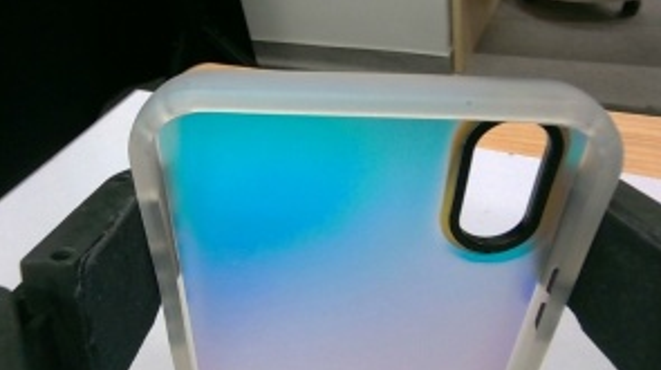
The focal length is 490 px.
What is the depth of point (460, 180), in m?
0.07
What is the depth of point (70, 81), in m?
1.25
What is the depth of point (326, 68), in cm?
173.9
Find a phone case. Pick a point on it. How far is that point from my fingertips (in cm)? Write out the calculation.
Where the fingertips would meet: at (351, 186), depth: about 11.2 cm
Phone case: at (361, 317), depth: about 8.5 cm
Ahead = object depth - fingertip depth = 8.5 - 11.2 = -2.7 cm
Right of the fingertips: about 0.0 cm
Down from the fingertips: about 2.1 cm
Total distance = sqrt(ahead^2 + right^2 + down^2) = sqrt((-2.7)^2 + 0.0^2 + 2.1^2) = 3.4 cm
